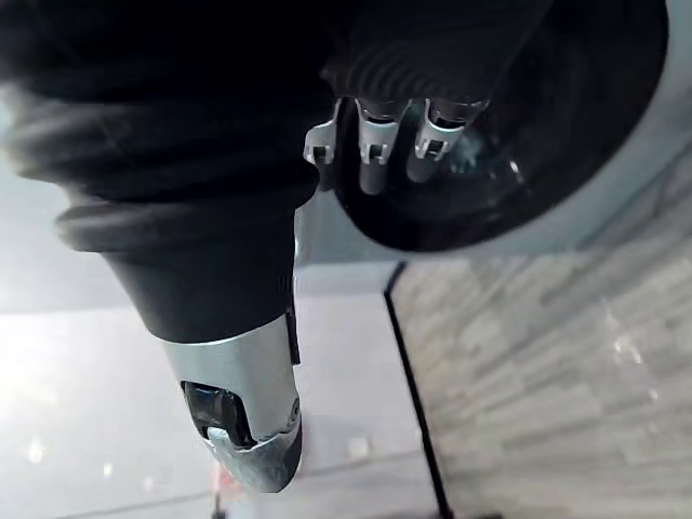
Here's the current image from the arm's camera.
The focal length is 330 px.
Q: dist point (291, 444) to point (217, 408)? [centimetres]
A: 2.8 centimetres
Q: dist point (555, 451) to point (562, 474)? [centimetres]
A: 5.8 centimetres
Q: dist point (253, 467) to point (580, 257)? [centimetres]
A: 90.9 centimetres
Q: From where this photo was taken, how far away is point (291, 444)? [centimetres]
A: 9.1 centimetres
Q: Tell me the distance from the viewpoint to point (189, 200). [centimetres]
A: 4.8 centimetres
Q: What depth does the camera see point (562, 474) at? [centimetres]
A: 86.9 centimetres
